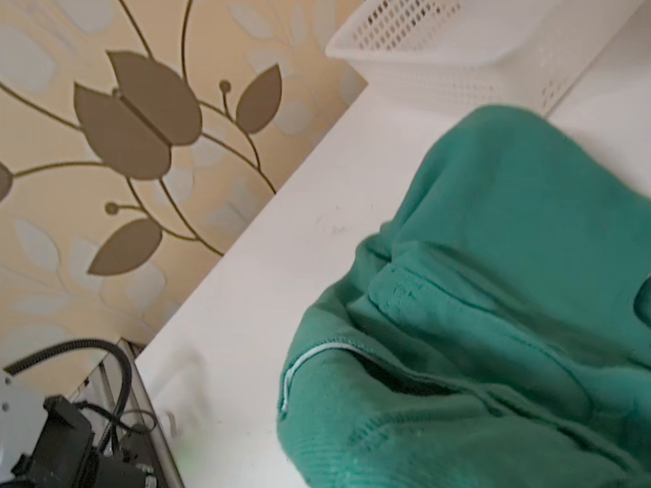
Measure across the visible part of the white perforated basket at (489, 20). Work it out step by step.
Real size: about 35.1 cm
Edge pixels: (349, 18), (628, 18)
Size in the image = 628 - 349 = 279 px
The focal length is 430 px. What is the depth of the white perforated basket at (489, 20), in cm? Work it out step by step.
Distance = focal length * real size / size in the image = 430 * 35.1 / 279 = 54.1 cm
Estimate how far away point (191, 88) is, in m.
0.63
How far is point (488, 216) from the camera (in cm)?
32.4
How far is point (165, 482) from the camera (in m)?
0.43
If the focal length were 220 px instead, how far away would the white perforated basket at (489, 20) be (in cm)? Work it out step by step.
Distance = focal length * real size / size in the image = 220 * 35.1 / 279 = 27.7 cm
